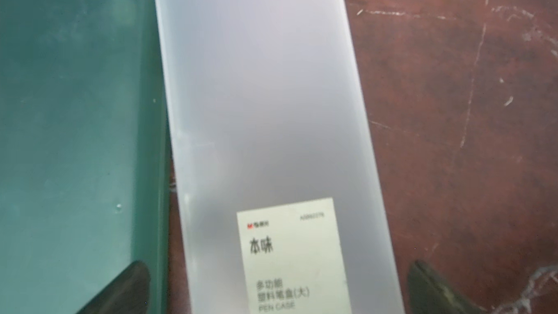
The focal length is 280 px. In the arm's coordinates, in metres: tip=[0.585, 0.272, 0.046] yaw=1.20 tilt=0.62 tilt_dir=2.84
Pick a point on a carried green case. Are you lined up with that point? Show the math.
Carried green case: pixel (67, 209)
Going straight down, the gripper lands at: (277, 274)
Error right in the image ≈ -0.076 m
Error up in the image ≈ 0.020 m
Image right, in the arm's axes = (cos(yaw), sin(yaw)) = (cos(1.20), sin(1.20)) = (0.362, 0.932)
Image up, in the arm's axes = (-sin(yaw), cos(yaw)) = (-0.932, 0.362)
Move = error right * image right + error up * image up = -0.076 * (0.362, 0.932) + 0.020 * (-0.932, 0.362) = (-0.046, -0.064) m
New position = tip + move = (0.585, 0.272) + (-0.046, -0.064) = (0.539, 0.208) m
Distance to move = sqrt((-0.046)^2 + (-0.064)^2) = 0.079 m
Lined up (within 0.02 m)? 0.079 >= 0.02, so no
